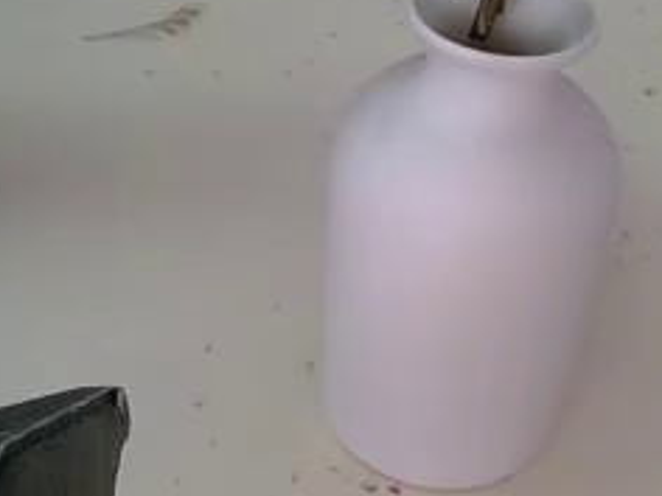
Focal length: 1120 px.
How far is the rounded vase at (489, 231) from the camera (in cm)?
29.5
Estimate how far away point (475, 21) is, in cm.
27.4
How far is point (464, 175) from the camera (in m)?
0.263
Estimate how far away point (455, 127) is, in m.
0.259
